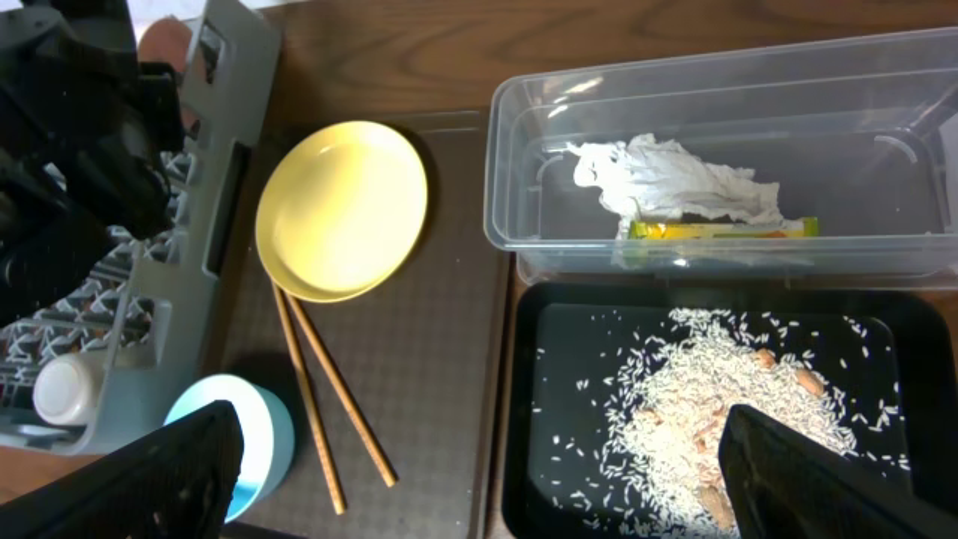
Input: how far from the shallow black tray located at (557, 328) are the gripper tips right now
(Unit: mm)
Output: 309
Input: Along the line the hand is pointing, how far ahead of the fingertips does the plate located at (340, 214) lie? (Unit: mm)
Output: 390
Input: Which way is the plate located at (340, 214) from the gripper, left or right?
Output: left
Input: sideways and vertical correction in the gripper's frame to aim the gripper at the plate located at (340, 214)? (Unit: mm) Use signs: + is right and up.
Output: [-137, -83]
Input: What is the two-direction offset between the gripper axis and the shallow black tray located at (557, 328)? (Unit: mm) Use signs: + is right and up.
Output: [66, -139]
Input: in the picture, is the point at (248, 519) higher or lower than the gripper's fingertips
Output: lower
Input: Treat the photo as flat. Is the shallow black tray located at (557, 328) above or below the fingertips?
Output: above
